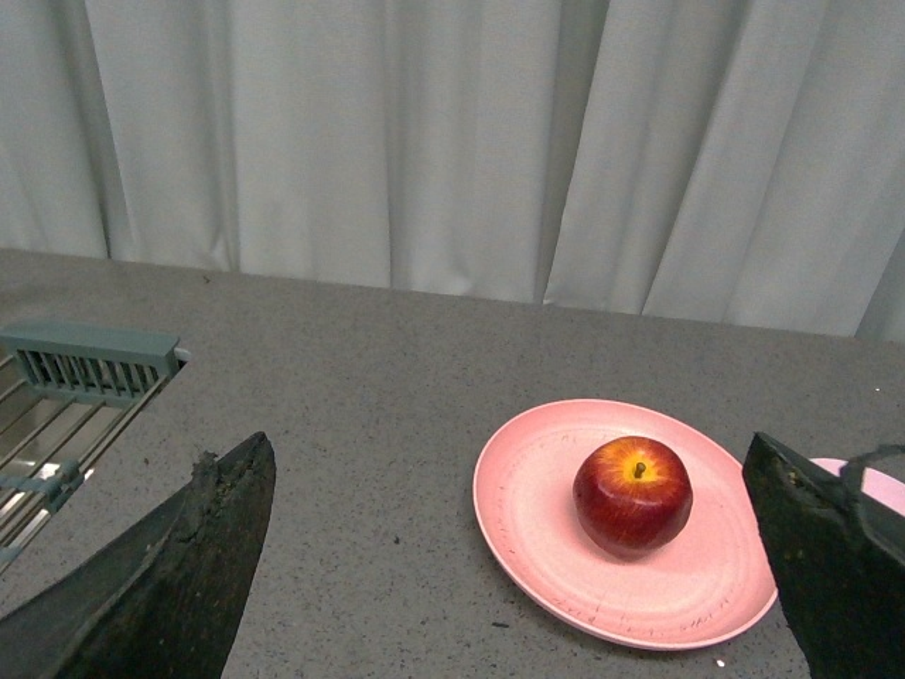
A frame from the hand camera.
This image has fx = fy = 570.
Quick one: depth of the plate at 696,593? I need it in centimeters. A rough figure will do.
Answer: approximately 39 cm
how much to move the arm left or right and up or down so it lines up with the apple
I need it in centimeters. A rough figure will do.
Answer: right by 11 cm, down by 21 cm
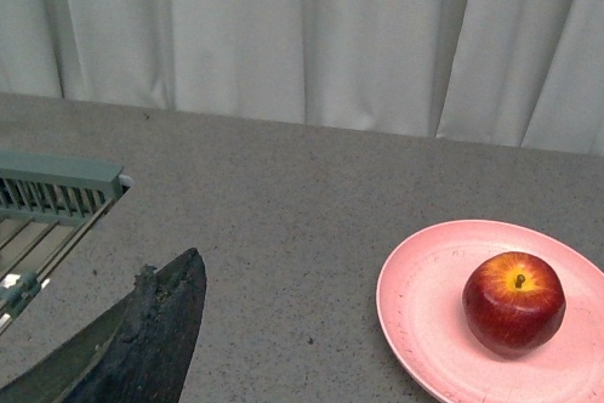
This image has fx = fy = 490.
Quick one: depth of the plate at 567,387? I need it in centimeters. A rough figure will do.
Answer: approximately 39 cm
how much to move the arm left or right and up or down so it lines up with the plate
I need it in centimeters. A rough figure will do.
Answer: right by 16 cm, down by 27 cm
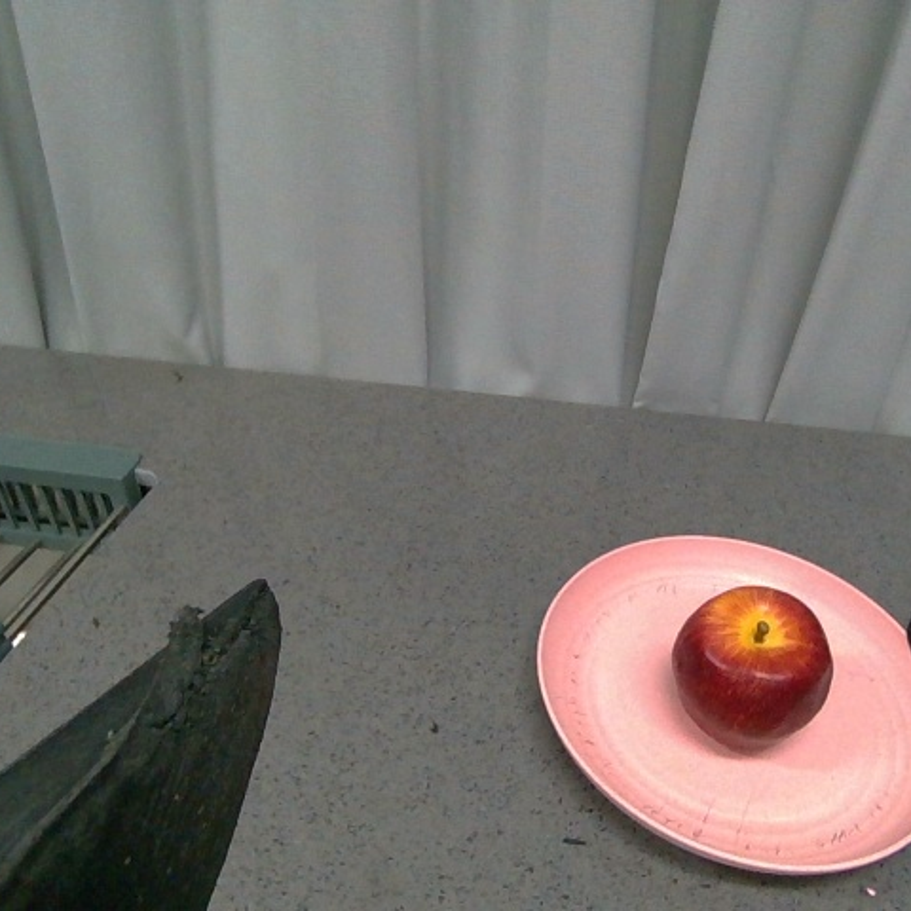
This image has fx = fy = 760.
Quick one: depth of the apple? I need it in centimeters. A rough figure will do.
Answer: approximately 37 cm
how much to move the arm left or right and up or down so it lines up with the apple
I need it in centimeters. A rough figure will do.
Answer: right by 11 cm, down by 20 cm
